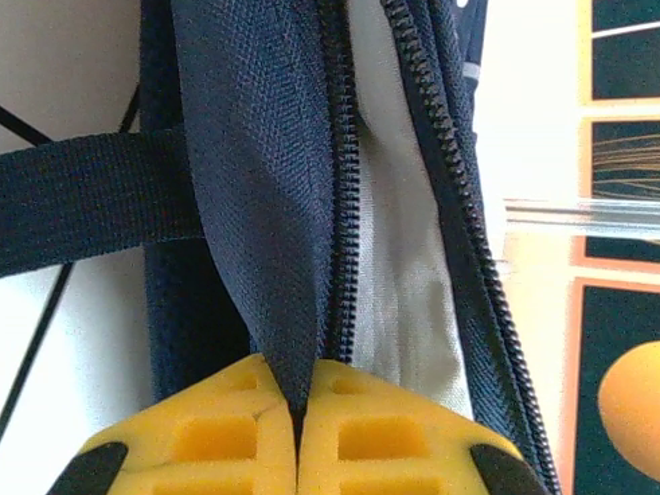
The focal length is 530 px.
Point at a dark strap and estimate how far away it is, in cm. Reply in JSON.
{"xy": [4, 217], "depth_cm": 11.3}
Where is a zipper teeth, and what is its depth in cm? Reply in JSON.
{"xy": [342, 205], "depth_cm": 9.5}
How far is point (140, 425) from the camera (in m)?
0.07
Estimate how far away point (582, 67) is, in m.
0.54
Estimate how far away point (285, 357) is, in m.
0.08
